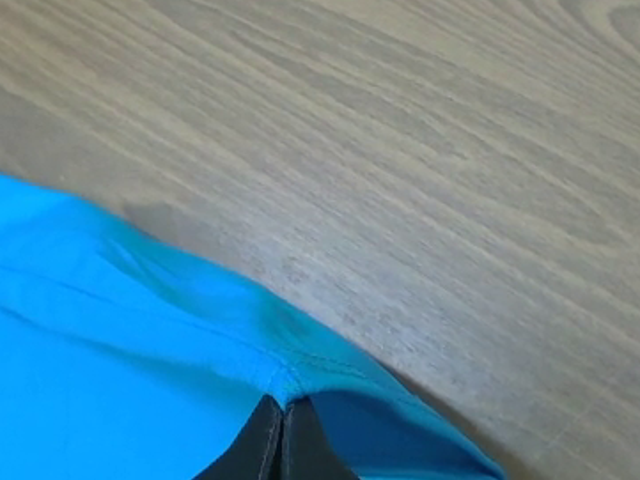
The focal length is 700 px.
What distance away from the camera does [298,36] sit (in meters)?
0.33

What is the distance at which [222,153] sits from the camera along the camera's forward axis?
1.057 feet

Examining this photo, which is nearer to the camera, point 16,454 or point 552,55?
point 552,55

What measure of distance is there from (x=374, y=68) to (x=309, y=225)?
0.07 meters

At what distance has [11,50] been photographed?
40.3 cm

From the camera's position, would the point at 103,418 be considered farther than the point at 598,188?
Yes

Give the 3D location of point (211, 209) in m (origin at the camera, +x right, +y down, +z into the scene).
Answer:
(-0.048, -0.013, 0.314)

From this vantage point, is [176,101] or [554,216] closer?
[554,216]

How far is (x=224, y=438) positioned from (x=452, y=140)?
14.9 cm

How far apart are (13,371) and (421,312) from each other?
0.649 ft

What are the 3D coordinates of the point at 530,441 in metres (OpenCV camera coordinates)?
(0.072, 0.069, 0.232)

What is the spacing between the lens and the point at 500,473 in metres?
0.22

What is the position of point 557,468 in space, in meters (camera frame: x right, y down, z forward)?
(0.079, 0.076, 0.226)

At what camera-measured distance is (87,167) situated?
0.35 metres

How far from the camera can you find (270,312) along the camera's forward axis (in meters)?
0.27

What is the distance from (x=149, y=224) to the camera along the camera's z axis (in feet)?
1.07

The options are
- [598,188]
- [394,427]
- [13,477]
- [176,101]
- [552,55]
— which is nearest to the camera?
[394,427]

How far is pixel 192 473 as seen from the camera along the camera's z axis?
0.893 feet

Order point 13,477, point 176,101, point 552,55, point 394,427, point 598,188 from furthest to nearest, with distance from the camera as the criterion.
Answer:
point 176,101 > point 13,477 > point 552,55 > point 598,188 > point 394,427

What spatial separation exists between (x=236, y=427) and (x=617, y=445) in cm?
14.0

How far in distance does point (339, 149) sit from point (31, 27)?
0.705ft

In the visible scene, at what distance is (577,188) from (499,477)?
10.7 cm

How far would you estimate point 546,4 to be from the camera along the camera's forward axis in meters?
0.28
